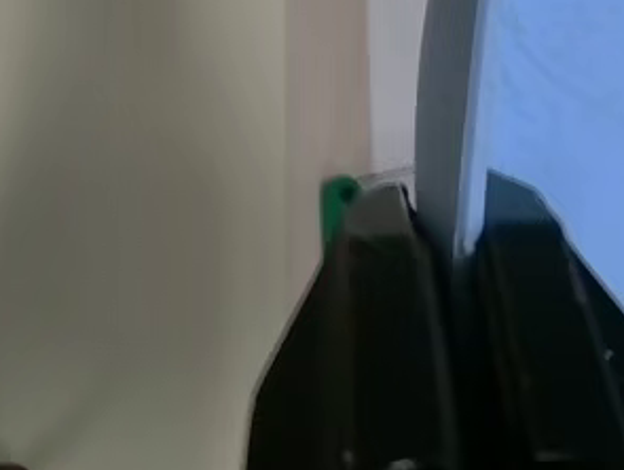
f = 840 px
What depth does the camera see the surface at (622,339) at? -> 6.9 cm
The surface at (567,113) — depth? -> 11.5 cm
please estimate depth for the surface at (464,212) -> 7.5 cm
